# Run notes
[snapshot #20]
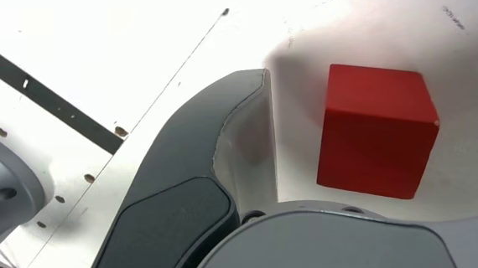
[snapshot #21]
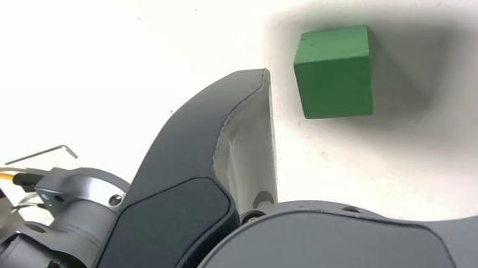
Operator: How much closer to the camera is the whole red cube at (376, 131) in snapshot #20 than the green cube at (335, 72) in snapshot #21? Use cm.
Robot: 5.5 cm.
